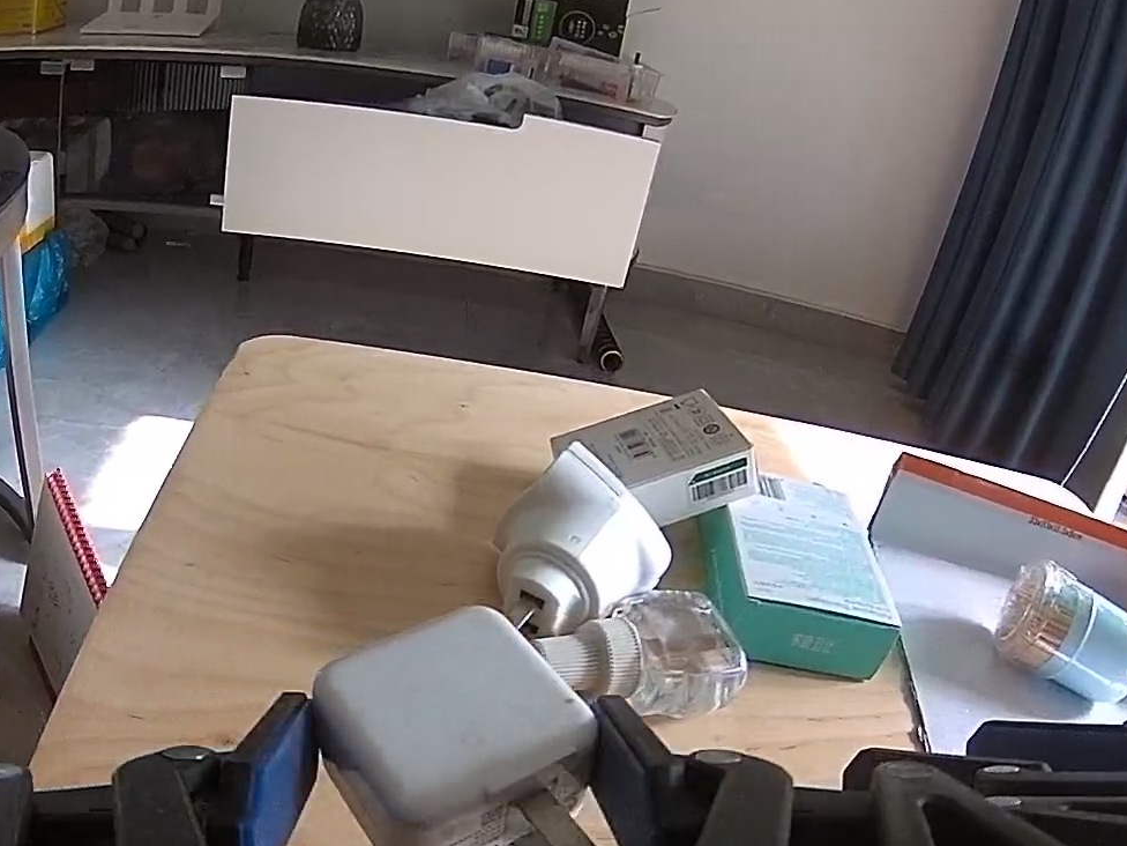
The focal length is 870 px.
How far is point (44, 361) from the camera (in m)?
1.121
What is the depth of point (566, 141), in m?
1.049
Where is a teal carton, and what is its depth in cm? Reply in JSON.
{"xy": [795, 576], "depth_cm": 30.7}
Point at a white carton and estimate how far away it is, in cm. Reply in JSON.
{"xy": [679, 455], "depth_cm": 33.4}
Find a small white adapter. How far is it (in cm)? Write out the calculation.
Position in the image: (455, 742)
Opposite edges: (356, 815), (595, 725)
Span in the image = √((595 − 356)² + (815 − 725)²) = 255 px
Physical span ≈ 4.0 cm
Distance from the camera = focal length × physical span ÷ span in the image = 870 × 4.0 ÷ 255 = 13.6 cm
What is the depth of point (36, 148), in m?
1.140
